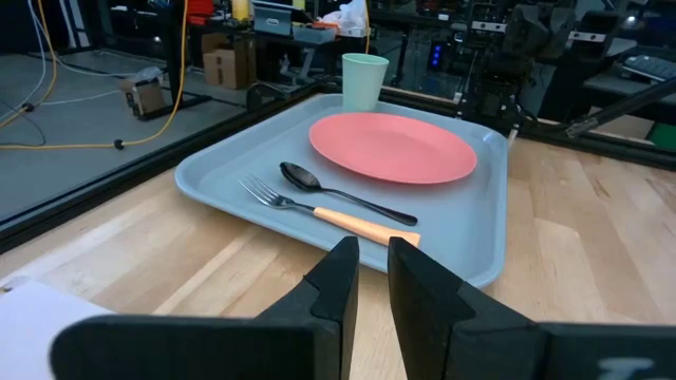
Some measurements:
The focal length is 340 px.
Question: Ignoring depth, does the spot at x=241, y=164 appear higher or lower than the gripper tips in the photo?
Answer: Higher.

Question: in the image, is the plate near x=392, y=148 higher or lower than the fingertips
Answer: Higher.

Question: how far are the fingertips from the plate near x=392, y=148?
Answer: About 17.4 in.

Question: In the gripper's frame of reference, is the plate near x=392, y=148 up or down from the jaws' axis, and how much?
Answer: Down: 2.4 in.

